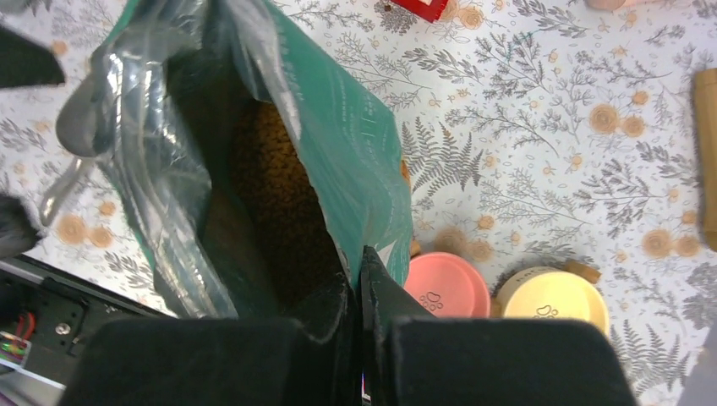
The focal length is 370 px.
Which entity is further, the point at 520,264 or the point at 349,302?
the point at 520,264

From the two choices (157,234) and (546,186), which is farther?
(546,186)

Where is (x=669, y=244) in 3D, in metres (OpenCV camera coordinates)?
(0.414, 0.051, 0.487)

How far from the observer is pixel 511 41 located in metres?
0.482

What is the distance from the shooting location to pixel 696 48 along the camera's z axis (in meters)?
0.483

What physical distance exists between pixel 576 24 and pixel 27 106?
2.427 ft

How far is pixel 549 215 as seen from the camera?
19.15 inches

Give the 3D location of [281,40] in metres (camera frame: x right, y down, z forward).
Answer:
(-0.024, -0.050, 0.110)

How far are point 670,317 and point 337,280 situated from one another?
1.927 feet

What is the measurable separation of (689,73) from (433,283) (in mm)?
444

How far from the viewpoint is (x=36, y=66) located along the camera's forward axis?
13.4 centimetres

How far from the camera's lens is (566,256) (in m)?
0.488

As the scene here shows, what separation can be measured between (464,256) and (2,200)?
469 millimetres

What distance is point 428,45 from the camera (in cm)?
48.2

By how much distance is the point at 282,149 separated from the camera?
0.156 meters

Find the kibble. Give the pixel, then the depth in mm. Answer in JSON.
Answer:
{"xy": [270, 194], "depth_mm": 156}

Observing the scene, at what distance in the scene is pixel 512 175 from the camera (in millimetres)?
485
